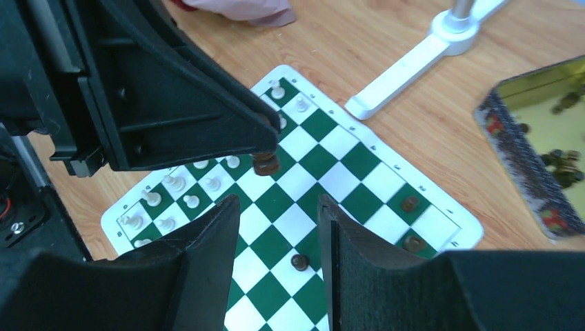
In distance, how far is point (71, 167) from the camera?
0.443 feet

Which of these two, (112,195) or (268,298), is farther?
(112,195)

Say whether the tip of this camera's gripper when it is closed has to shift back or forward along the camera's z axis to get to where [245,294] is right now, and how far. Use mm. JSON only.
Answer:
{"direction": "forward", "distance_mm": 179}

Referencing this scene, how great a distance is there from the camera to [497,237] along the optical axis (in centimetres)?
31.4

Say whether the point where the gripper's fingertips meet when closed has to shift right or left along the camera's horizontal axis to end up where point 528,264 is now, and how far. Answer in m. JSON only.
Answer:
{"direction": "right", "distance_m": 0.032}

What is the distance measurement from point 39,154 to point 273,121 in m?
0.448

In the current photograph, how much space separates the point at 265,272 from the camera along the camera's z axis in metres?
0.334

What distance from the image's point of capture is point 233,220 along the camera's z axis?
5.05 inches

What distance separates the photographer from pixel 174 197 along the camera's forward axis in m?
0.383

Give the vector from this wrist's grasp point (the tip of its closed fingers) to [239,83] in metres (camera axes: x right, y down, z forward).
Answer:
(-0.023, -0.065, 0.021)

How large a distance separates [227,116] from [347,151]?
240mm

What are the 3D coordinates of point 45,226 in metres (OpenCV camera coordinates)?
(-0.327, 0.084, 0.392)

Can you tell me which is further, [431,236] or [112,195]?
[112,195]

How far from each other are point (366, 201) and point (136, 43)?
0.285 m

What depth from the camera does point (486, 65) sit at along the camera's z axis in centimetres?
38.8

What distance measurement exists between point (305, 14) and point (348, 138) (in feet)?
0.740

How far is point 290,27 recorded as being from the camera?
459 mm

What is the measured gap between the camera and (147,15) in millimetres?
146

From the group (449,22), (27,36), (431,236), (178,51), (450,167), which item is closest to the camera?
(27,36)

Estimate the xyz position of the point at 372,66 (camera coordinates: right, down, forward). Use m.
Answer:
(0.116, -0.135, 0.412)

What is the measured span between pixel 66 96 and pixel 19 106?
0.031m

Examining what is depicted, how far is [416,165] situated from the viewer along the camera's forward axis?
13.94 inches

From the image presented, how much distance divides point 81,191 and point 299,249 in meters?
0.311

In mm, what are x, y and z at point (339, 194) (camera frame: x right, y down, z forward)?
(59, 36, 354)

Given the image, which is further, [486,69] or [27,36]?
[486,69]

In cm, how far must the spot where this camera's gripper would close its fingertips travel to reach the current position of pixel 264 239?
21.1

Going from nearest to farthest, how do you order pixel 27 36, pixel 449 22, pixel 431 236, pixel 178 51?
pixel 27 36, pixel 178 51, pixel 431 236, pixel 449 22
